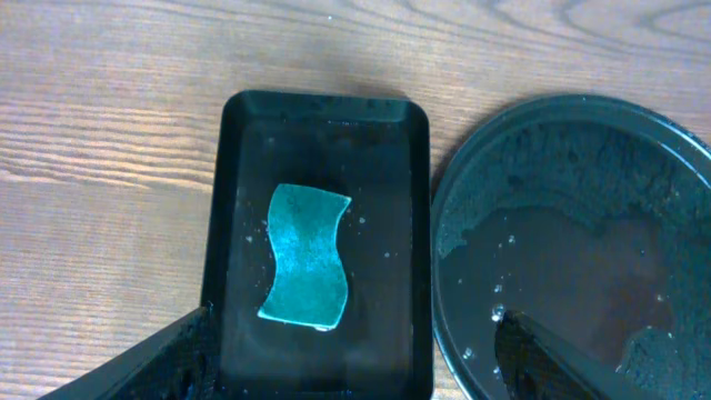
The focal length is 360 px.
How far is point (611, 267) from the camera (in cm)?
35.4
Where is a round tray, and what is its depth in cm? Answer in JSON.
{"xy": [667, 146], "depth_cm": 38.4}
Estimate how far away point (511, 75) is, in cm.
40.0
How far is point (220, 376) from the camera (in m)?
0.30
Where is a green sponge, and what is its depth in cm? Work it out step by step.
Location: (306, 256)
Edge pixels: (301, 324), (314, 188)
Apparent size = √((314 - 301)² + (324 - 188)²) = 137 px
Actual size ≈ 11.3 cm
Depth = focal length × actual size / apparent size = 360 × 11.3 / 137 = 29.7 cm
